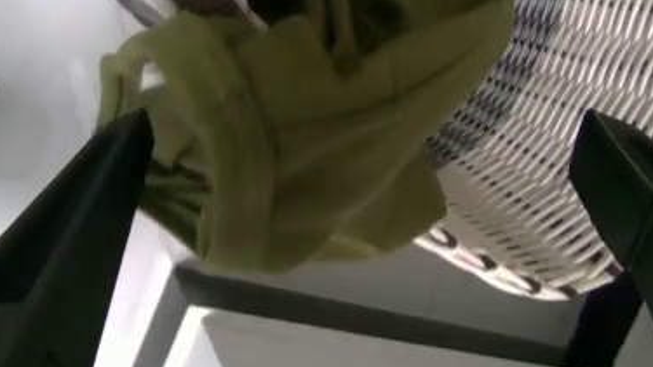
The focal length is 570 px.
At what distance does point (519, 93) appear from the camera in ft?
1.399

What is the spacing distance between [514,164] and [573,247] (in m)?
0.084

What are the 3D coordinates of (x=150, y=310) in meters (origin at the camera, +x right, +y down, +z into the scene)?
(-0.216, 0.155, 0.699)

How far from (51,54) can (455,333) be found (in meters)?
0.722

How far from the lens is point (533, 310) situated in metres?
0.997

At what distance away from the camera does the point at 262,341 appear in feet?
1.998

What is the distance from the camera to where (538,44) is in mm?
421

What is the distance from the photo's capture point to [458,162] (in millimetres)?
430

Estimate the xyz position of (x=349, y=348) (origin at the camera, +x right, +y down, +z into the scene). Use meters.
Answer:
(0.026, 0.193, 0.675)

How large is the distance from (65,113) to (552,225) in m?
0.483

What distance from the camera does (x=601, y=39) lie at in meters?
0.378

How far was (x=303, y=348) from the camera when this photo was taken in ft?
2.064

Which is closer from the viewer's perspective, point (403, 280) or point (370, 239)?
point (370, 239)

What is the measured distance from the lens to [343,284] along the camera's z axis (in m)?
0.812

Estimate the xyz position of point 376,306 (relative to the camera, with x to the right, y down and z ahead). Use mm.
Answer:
(75, 182, 849)

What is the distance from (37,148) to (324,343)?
38.1cm

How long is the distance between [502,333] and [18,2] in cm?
86.9

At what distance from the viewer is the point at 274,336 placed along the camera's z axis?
2.074 feet

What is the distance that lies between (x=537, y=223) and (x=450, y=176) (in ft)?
0.246
